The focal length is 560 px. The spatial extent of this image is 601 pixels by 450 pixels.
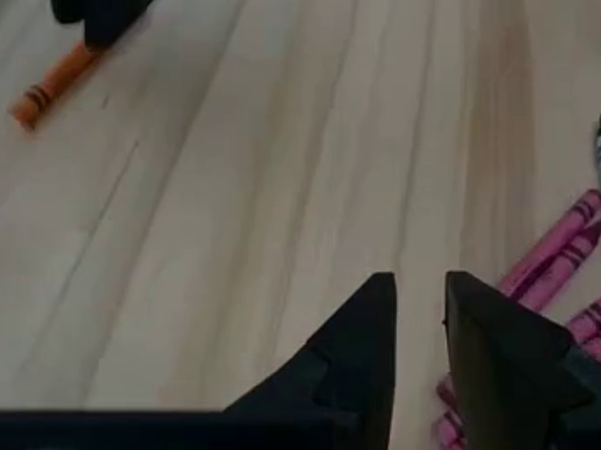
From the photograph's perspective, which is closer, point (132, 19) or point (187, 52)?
point (132, 19)

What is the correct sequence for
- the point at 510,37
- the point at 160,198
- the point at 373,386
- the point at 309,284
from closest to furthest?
1. the point at 373,386
2. the point at 309,284
3. the point at 160,198
4. the point at 510,37

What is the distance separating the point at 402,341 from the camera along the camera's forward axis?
190mm

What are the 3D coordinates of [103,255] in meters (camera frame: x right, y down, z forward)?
(-0.071, 0.011, 0.218)

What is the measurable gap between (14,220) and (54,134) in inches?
1.63

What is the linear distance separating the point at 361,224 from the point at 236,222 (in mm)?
47

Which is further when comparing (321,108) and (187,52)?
(187,52)

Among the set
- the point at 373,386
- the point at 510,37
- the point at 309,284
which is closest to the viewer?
the point at 373,386

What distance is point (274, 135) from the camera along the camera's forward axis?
0.237 meters

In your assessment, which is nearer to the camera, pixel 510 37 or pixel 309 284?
pixel 309 284

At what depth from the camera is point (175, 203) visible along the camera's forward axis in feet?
0.740

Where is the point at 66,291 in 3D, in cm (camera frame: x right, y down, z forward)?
(-8.2, 2.3, 21.2)

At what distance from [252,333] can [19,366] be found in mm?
76

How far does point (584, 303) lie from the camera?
0.189 m

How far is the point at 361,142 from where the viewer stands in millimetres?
232

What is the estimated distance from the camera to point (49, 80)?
0.254 meters

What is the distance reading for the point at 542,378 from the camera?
0.206 ft

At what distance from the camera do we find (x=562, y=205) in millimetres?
209

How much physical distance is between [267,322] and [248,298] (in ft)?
0.038

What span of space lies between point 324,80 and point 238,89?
0.038 m

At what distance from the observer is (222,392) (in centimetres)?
18.9

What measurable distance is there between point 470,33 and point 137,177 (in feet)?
0.535

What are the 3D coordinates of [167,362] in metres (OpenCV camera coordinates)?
(-0.043, 0.046, 0.196)
